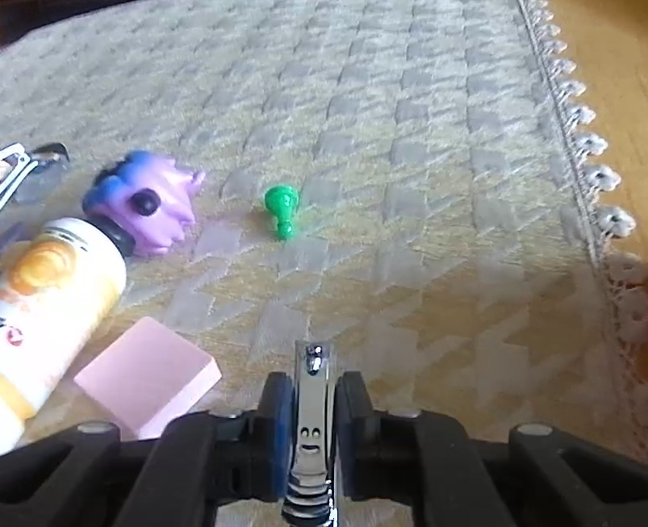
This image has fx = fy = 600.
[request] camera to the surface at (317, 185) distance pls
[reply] about 308 millimetres
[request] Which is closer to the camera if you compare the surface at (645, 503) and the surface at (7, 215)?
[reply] the surface at (645, 503)
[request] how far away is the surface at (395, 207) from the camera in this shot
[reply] about 290 millimetres
